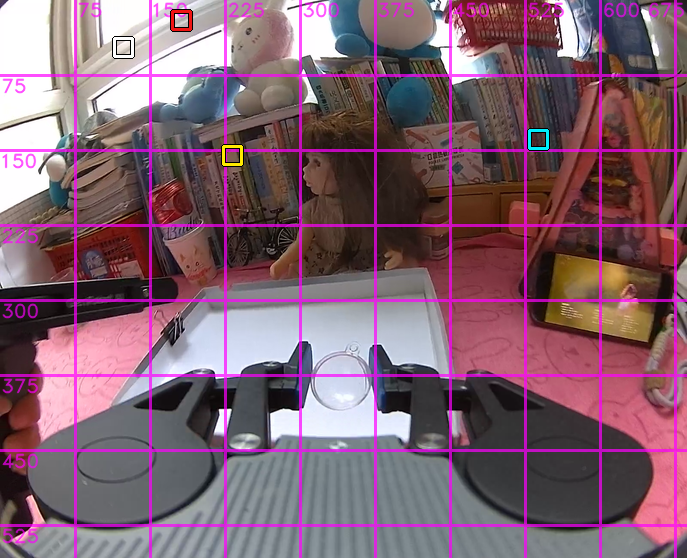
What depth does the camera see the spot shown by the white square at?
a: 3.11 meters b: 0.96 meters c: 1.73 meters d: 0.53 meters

d

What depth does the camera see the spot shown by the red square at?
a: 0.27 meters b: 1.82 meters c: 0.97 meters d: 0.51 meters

d

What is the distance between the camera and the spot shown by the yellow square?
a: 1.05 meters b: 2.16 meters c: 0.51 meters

c

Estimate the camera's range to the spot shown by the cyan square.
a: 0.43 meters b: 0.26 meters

a

